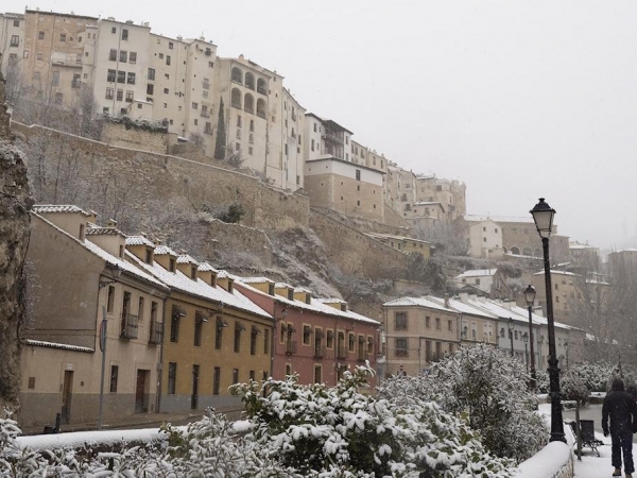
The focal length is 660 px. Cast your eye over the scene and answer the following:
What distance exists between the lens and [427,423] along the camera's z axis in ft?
18.9

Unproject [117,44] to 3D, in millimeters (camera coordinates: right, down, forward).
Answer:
(-23696, -22998, 79639)

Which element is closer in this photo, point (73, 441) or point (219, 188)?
point (73, 441)

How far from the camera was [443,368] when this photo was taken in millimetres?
11837

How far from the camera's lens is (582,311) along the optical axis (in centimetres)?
5441

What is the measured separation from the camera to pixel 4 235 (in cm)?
1785

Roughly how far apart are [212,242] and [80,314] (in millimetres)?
38514

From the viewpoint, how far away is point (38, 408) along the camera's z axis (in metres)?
18.3

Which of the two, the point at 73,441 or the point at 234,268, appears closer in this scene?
the point at 73,441

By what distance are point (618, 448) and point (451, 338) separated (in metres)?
43.6

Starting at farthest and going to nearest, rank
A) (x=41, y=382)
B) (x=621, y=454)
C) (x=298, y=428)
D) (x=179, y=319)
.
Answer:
(x=179, y=319), (x=41, y=382), (x=621, y=454), (x=298, y=428)

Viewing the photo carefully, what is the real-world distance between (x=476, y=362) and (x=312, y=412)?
22.1 ft

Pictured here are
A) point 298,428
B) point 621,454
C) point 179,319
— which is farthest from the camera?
point 179,319

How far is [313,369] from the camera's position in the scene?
38.0 metres

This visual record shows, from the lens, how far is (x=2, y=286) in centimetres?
1770

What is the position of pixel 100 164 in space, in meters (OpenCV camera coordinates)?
(-19.94, -6.85, 61.86)

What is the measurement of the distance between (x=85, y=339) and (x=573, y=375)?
14835 millimetres

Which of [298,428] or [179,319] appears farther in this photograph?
[179,319]

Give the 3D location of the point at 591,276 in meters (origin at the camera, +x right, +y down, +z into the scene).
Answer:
(27.29, 3.77, 64.93)

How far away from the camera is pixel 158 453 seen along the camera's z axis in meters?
5.57

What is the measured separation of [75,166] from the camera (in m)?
57.3

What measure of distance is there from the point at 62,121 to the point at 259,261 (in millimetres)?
26312

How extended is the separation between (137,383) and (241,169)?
2236 inches
